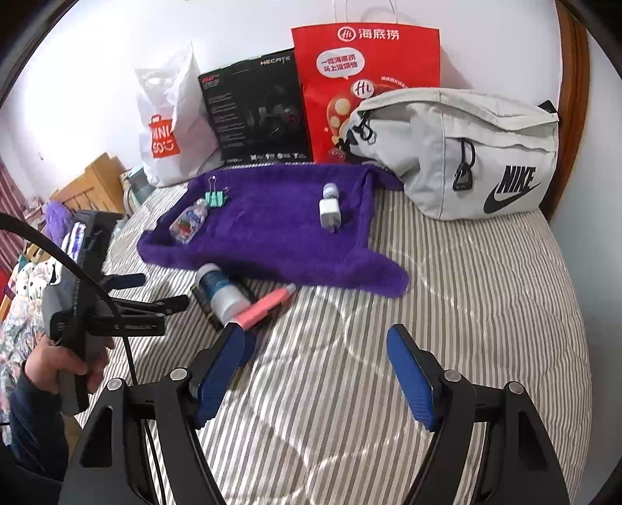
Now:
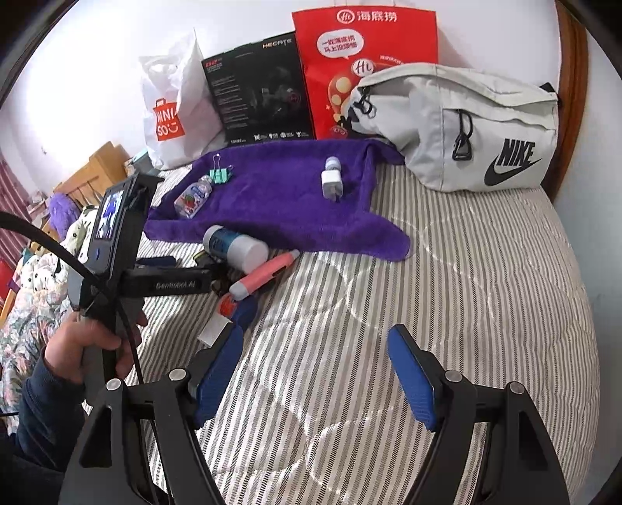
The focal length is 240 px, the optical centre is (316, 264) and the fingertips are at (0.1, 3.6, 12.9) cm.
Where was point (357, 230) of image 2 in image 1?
[355, 268]
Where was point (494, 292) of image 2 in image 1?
[490, 325]
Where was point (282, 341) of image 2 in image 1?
[281, 377]
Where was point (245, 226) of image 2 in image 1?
[241, 256]
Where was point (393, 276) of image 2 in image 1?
[391, 312]
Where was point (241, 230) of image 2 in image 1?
[236, 262]
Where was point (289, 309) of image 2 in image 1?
[288, 346]
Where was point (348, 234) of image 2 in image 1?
[347, 273]
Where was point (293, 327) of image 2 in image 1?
[292, 364]
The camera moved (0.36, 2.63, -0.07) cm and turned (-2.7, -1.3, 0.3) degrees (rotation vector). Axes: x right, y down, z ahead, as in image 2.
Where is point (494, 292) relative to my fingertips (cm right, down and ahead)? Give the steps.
Match in image 1: (490, 325)
Lens distortion: too large to triangulate
Depth by eye ≈ 20.1 cm
Right of the camera ≈ 18.9 cm
Down from the camera ≈ 3.0 cm
Offset = (right, down, depth) - fingertips = (18.9, 3.0, 20.1) - (0.1, 3.6, 12.9) = (18.8, -0.6, 7.2) cm
Between the fingers? no
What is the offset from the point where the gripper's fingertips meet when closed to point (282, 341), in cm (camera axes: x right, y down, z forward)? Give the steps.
Match in image 1: (281, 377)
Lens distortion: too large to triangulate
Depth by eye ≈ 21.1 cm
Right of the camera ≈ -3.1 cm
Down from the camera ≈ 7.0 cm
Offset = (right, down, depth) - fingertips = (-3.1, 7.0, 21.1) - (0.1, 3.6, 12.9) = (-3.2, 3.4, 8.2) cm
Between the fingers? no
